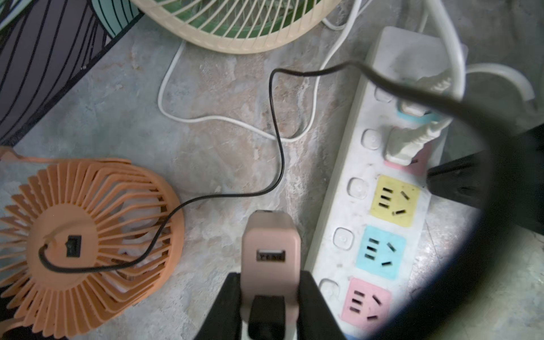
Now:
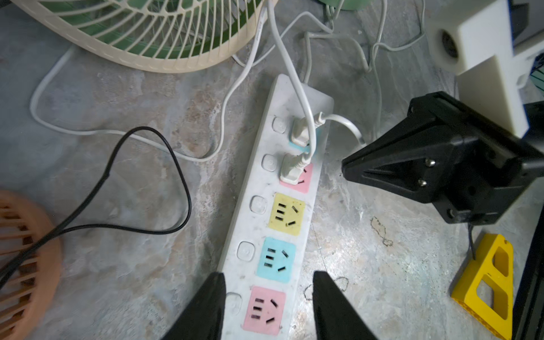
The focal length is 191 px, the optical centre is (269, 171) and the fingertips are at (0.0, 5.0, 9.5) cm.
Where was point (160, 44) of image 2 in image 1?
[252, 24]
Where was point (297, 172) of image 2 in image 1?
[413, 149]
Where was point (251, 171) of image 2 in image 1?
[348, 149]
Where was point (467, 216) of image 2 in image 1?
out of view
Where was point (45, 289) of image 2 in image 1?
[176, 248]
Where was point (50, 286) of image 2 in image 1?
[179, 246]
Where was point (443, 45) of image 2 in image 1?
out of view
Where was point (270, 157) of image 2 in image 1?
[372, 132]
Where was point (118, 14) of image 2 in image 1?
[214, 4]
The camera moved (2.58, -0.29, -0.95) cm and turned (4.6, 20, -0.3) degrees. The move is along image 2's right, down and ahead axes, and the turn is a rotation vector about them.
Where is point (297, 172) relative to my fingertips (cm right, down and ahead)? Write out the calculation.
Same point in image 1: (413, 149)
Lens distortion: small
Corrected for the turn = (413, 149) rotated by (-4.6, -20, 0.3) degrees = (327, 167)
Shift in x = 327 - 297 = 30 px
Pixels from centre = 327 - 269 = 58 px
Depth = (focal length * move right - pixels from centre * move ahead) / shift = (191 * 2.58 - 58 * (-0.95)) / 30 = (492.78 - (-55.1)) / 30 = 547.88 / 30 = 18.3 cm
Right of the camera = (x - centre x) * depth / focal length = (297 - 269) * 18.3 / 191 = 2.7 cm
Down from the camera = (y - centre y) * depth / focal length = (172 - 171) * 18.3 / 191 = 0.1 cm
From the fingertips = (right, down, depth) - fingertips = (2.7, 0.1, 18.3) - (0.0, 5.0, 9.5) = (2.7, -4.9, 8.8) cm
Would closing now pinch that exact spot? no
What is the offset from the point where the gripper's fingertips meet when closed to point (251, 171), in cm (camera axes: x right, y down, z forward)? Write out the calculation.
Same point in image 1: (348, 149)
Lens distortion: small
Corrected for the turn = (348, 149) rotated by (-4.6, -20, 0.3) degrees = (277, 166)
Shift in x = 277 - 251 = 26 px
Pixels from centre = 277 - 269 = 8 px
Depth = (focal length * move right - pixels from centre * move ahead) / shift = (191 * 2.58 - 8 * (-0.95)) / 26 = (492.78 - (-7.6)) / 26 = 500.38 / 26 = 19.2 cm
Right of the camera = (x - centre x) * depth / focal length = (251 - 269) * 19.2 / 191 = -1.8 cm
Down from the camera = (y - centre y) * depth / focal length = (171 - 171) * 19.2 / 191 = 0.0 cm
From the fingertips = (right, down, depth) - fingertips = (-1.8, 0.0, 19.2) - (0.0, 5.0, 9.5) = (-1.8, -5.0, 9.7) cm
Would closing now pinch that exact spot? no
